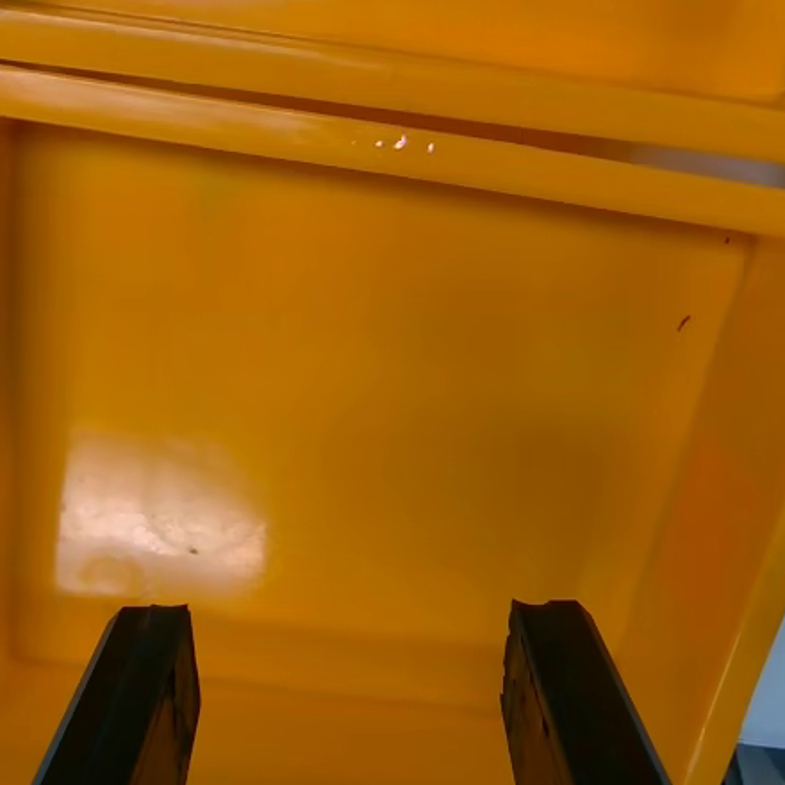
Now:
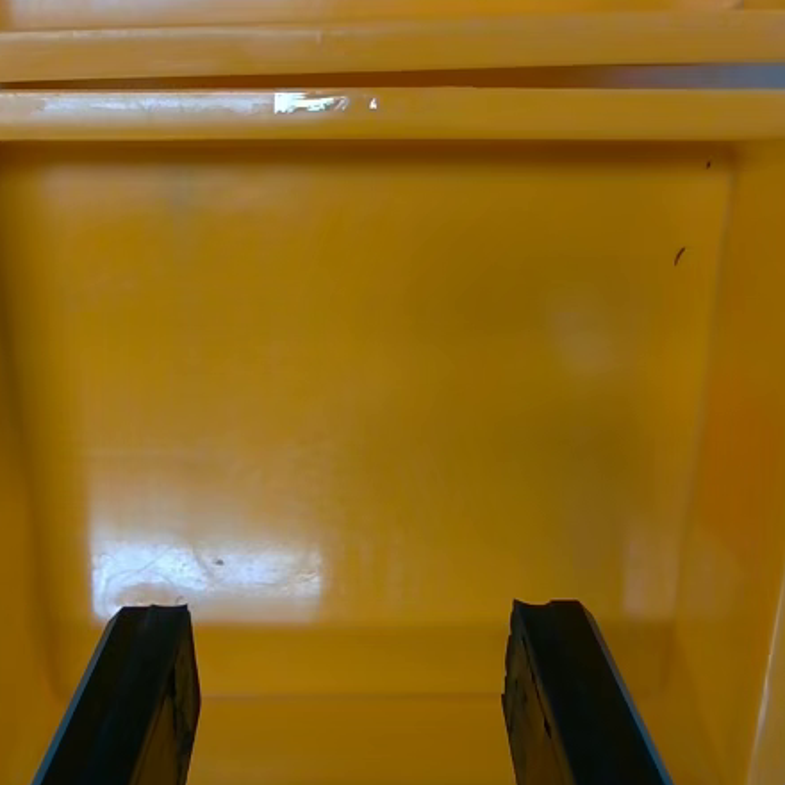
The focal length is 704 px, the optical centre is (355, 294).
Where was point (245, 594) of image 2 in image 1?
[212, 584]
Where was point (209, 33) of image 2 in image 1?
[280, 53]
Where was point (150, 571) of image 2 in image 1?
[123, 551]
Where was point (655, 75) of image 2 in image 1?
[701, 164]
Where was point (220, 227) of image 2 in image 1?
[245, 229]
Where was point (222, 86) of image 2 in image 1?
[283, 107]
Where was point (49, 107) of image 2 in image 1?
[106, 101]
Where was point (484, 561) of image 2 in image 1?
[448, 582]
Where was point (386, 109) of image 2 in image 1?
[440, 156]
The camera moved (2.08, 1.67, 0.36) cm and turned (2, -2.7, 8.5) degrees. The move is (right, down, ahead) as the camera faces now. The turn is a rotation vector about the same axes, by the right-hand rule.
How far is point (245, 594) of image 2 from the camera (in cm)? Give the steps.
In image 1: (212, 584)
Lens distortion: small
With the camera's turn undone = (212, 584) rotated by (-2, 2.7, -8.5) degrees = (291, 627)
Disparity in x = 291 - 245 = 46 px
Pixels from centre = 291 - 355 = -64 px
Depth = (focal length * move right - pixels from centre * move ahead) / disparity = (704 * 2.08 - (-64) * 0.36) / 46 = (1464.32 - (-23.04)) / 46 = 1487.36 / 46 = 32.3 cm
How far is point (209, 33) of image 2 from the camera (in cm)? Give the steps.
In image 1: (280, 53)
Lens distortion: small
With the camera's turn undone = (280, 53) rotated by (-2, 2.7, -8.5) degrees = (282, 92)
Disparity in x = 282 - 209 = 73 px
Pixels from centre = 282 - 355 = -73 px
Depth = (focal length * move right - pixels from centre * move ahead) / disparity = (704 * 2.08 - (-73) * 0.36) / 73 = (1464.32 - (-26.28)) / 73 = 1490.6 / 73 = 20.4 cm
